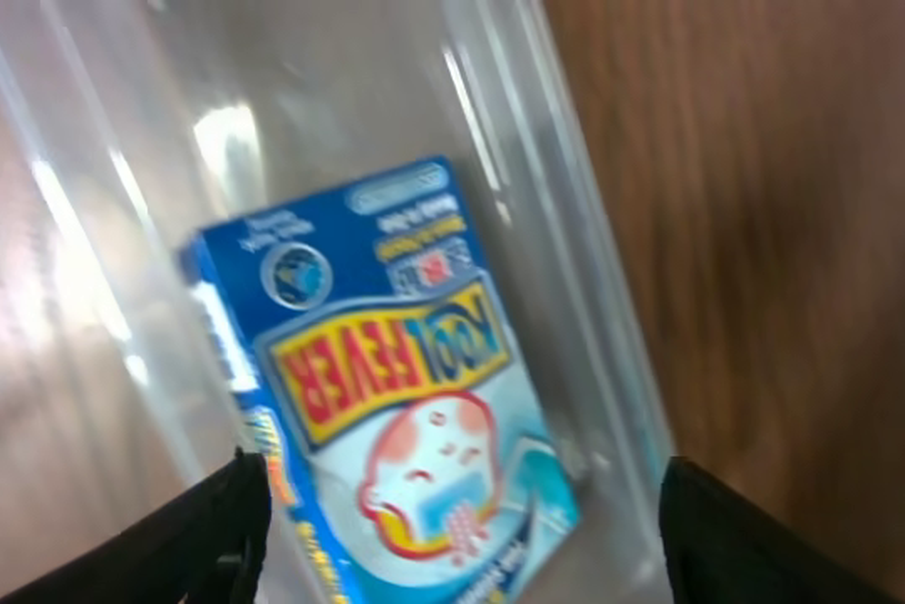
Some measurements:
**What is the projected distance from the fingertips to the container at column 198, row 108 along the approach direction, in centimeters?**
That'd be 17 cm.

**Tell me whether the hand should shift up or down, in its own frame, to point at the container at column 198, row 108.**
Shift up.

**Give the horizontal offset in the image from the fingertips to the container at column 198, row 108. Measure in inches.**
Approximately 4 in to the left.

